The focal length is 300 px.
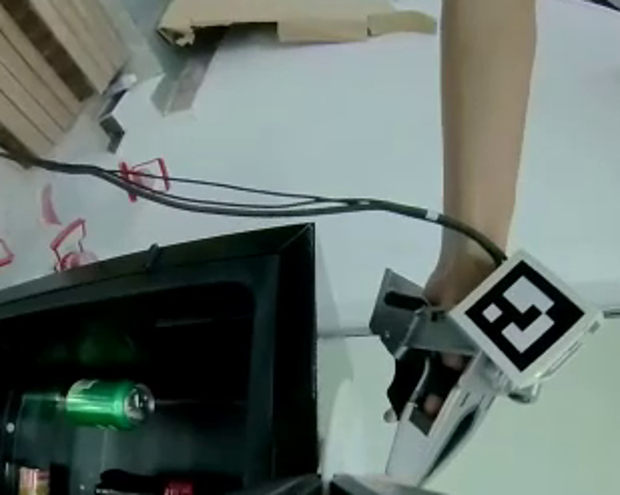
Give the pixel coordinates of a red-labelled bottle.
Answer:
(139, 491)

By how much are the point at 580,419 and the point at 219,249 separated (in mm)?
984

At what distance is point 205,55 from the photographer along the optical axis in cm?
174.2

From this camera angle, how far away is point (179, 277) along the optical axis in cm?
19.0

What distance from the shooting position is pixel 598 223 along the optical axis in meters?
0.692

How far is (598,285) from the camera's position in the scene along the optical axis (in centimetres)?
59.2

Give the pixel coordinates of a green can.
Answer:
(89,403)

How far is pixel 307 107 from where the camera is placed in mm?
1218

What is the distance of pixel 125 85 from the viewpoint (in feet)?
4.668

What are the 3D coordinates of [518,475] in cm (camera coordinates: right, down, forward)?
(54.5, 56.1, 53.2)

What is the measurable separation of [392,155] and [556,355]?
0.939m

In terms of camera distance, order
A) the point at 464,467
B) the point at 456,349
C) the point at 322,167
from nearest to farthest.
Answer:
the point at 456,349 → the point at 464,467 → the point at 322,167

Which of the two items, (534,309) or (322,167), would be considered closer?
(534,309)

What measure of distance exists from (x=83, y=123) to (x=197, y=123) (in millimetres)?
549

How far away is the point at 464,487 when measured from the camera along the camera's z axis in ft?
1.815

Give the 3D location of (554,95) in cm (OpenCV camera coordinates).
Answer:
(98.4, -68.9, 103.0)

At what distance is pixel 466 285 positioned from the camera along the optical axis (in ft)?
0.676

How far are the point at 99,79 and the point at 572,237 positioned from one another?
179.7cm

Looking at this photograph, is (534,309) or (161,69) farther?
(161,69)
